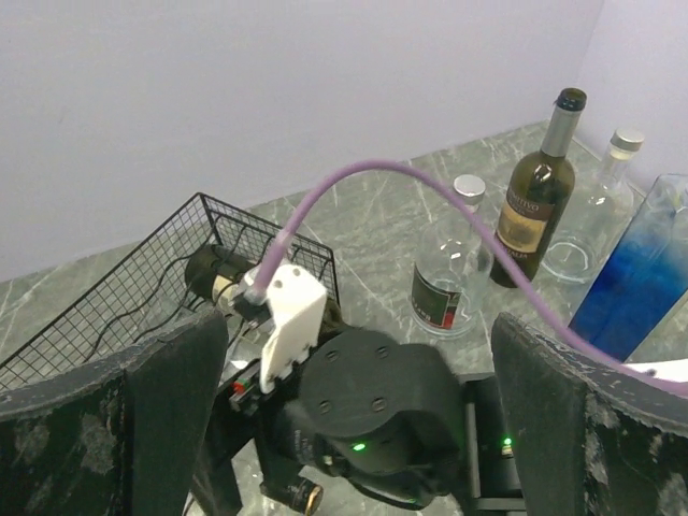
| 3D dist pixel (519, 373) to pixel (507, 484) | 154 millimetres. |
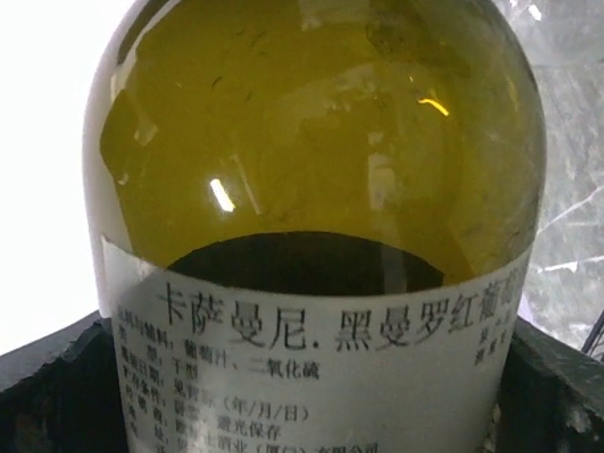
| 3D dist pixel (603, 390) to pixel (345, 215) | 50 millimetres. |
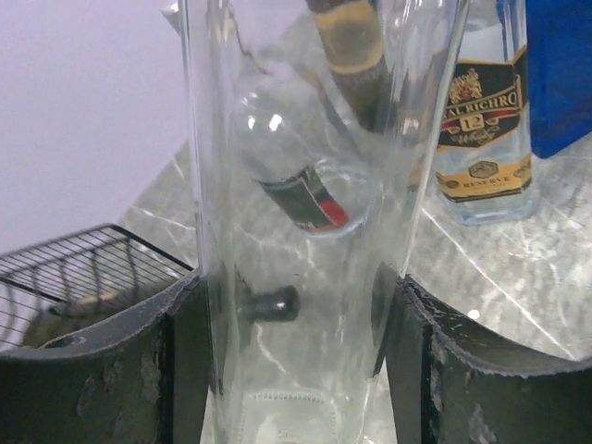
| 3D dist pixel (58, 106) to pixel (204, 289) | 491 millimetres. |
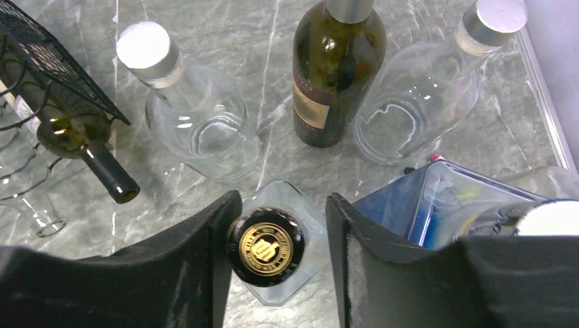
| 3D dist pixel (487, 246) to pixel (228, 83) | 259 millimetres. |
